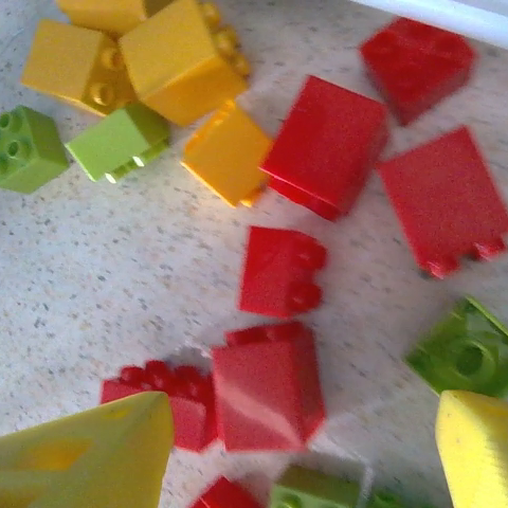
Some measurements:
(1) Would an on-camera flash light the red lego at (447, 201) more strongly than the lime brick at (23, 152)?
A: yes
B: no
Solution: A: yes
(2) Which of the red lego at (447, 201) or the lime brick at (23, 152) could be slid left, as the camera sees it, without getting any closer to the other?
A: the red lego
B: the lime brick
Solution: B: the lime brick
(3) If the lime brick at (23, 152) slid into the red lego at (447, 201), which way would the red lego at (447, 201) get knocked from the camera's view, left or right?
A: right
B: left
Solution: A: right
